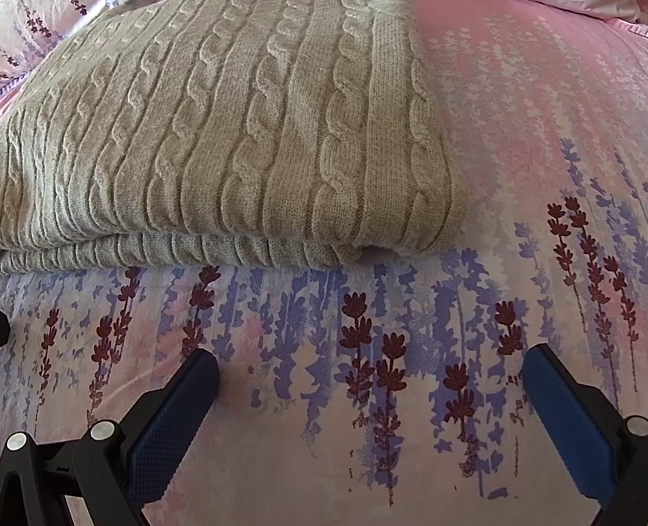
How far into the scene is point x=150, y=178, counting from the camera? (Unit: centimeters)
10.3 centimeters.
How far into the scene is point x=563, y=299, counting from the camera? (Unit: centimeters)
11.1 centimeters.
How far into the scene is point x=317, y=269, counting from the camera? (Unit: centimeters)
12.7 centimeters.
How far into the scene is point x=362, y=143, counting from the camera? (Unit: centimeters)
10.5 centimeters.
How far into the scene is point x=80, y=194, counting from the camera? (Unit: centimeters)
10.7 centimeters.
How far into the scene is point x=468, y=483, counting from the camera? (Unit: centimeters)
8.9 centimeters.
